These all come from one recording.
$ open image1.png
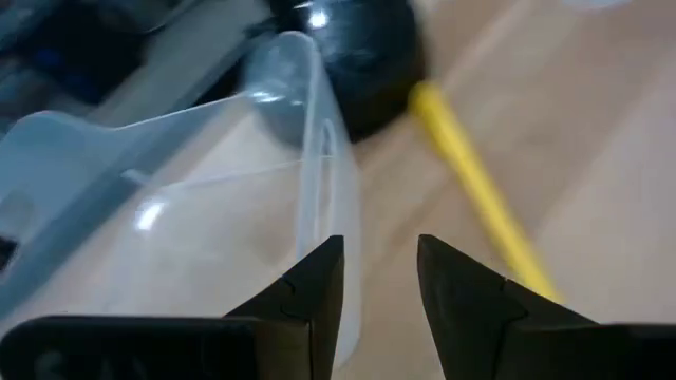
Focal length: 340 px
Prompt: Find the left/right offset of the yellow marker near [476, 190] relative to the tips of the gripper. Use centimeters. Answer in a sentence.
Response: To be in line with the yellow marker near [476, 190], the fingertips should slide 5.3 cm to the right.

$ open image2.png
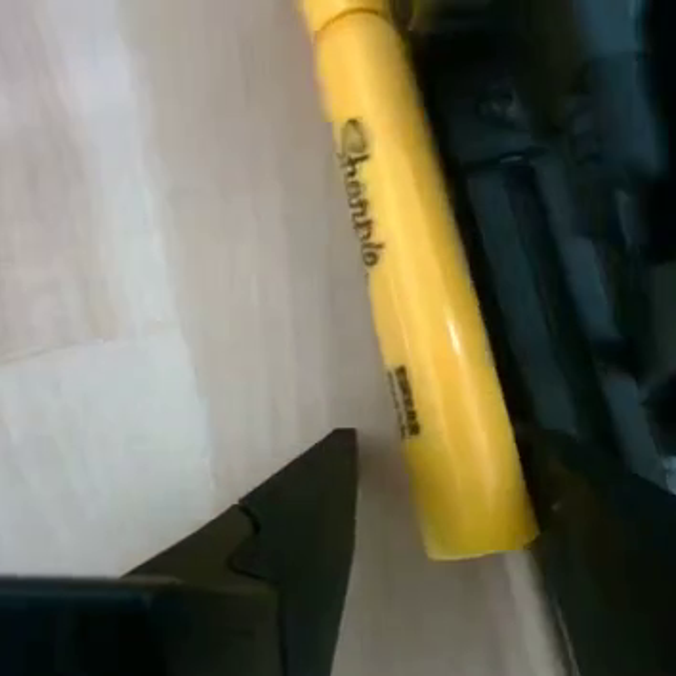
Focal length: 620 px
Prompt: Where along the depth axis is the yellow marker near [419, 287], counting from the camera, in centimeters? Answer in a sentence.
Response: The estimated depth of the yellow marker near [419, 287] from the camera is 10.8 cm.

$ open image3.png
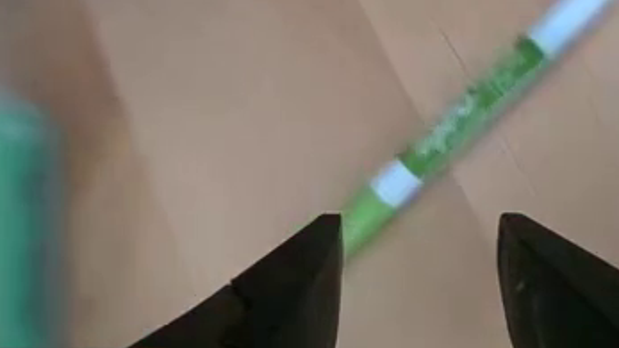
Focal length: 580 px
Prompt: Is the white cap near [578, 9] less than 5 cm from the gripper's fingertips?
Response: nope

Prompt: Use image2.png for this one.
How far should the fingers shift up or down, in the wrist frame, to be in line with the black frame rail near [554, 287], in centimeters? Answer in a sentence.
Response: In the eye-in-hand camera, the up/down gap between the gripper's aim and the black frame rail near [554, 287] is 2.7 cm up.

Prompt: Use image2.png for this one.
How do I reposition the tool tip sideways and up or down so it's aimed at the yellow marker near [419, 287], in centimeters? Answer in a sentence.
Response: You point straight at the yellow marker near [419, 287] after moving 0.1 cm to the left and 2.9 cm up.

